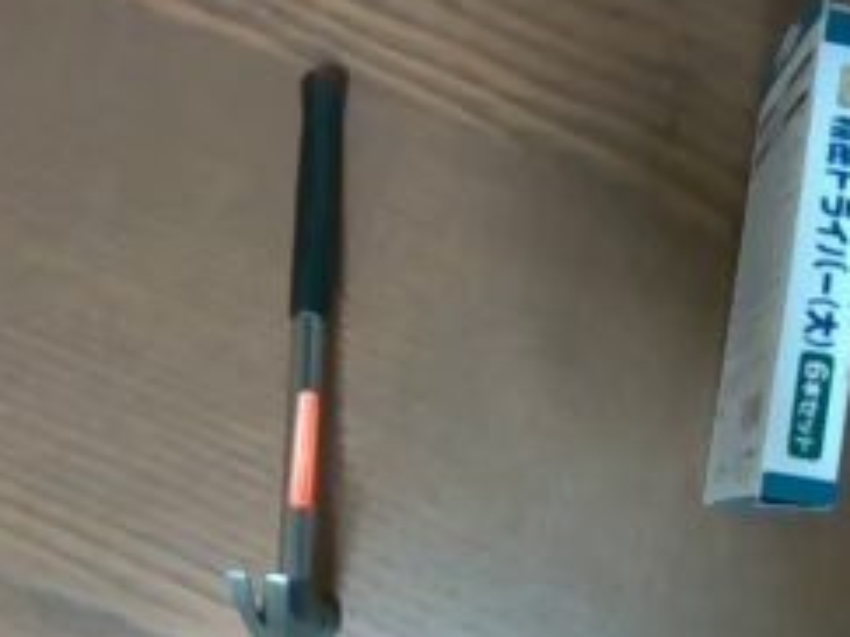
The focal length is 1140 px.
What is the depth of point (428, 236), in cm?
37.3
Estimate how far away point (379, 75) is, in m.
0.375
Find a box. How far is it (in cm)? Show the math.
Position in the image: (827, 103)
Endpoints: (769, 505), (839, 6)
Size in pixels = √((839 - 769)² + (505 - 6)²) = 504 px
True size ≈ 13.4 cm
Distance = focal length · true size / size in pixels = 1140 · 13.4 / 504 = 30.3 cm
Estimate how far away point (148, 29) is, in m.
0.373
